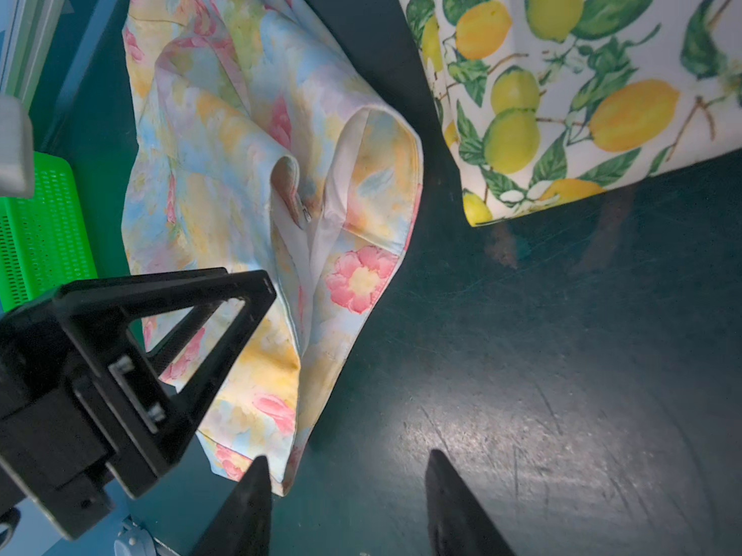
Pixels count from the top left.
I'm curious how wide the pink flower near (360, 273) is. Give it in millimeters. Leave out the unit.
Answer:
36
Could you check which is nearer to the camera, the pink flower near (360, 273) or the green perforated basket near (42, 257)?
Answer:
pink flower
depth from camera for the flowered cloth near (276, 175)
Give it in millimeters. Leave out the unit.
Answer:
185
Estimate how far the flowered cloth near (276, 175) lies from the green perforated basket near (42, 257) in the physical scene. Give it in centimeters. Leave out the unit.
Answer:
51.1
